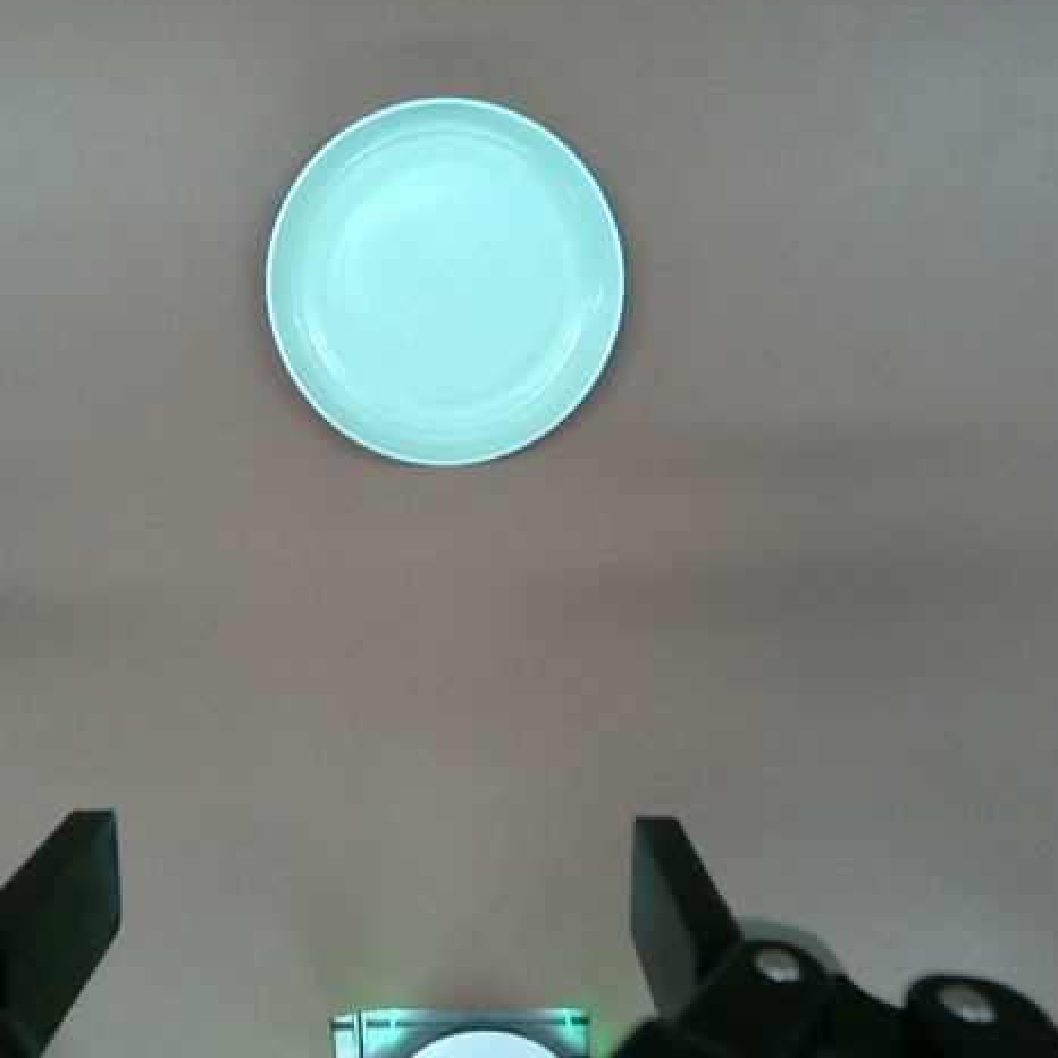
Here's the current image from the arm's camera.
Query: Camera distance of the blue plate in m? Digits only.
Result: 0.50
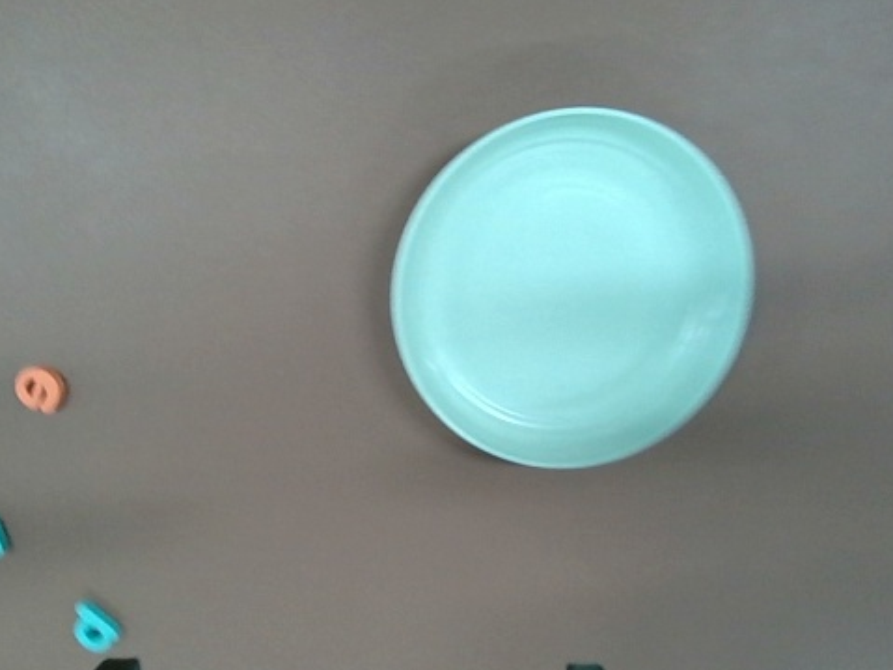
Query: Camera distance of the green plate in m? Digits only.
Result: 0.42
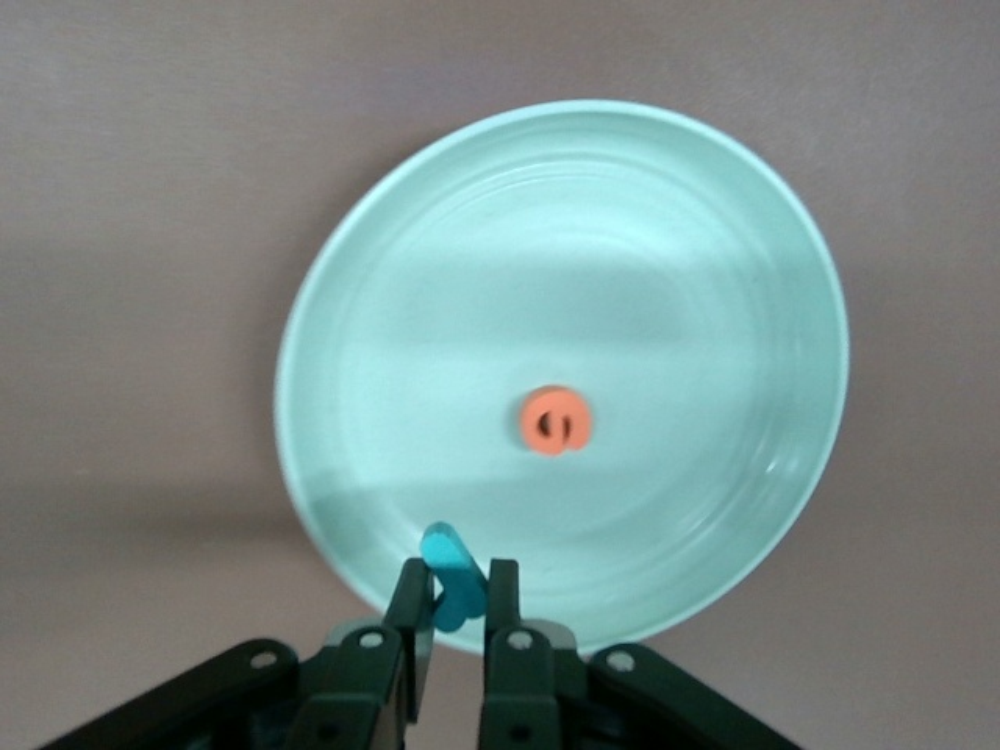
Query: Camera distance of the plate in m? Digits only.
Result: 0.21
